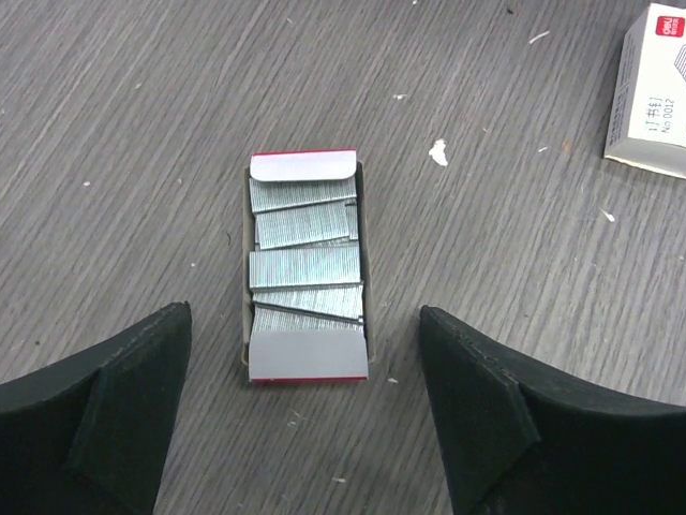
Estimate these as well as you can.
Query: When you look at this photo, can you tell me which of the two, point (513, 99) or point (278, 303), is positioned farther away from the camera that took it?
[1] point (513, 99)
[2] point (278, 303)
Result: [1] point (513, 99)
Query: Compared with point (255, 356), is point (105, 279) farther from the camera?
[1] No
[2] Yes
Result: [2] Yes
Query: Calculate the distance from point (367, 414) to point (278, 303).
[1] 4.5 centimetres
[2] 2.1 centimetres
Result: [1] 4.5 centimetres
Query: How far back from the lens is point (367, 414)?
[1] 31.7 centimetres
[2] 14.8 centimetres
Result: [2] 14.8 centimetres
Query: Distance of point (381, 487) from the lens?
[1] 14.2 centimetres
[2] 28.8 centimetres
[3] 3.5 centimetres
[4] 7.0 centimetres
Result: [1] 14.2 centimetres
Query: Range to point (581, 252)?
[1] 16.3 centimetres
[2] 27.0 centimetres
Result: [1] 16.3 centimetres
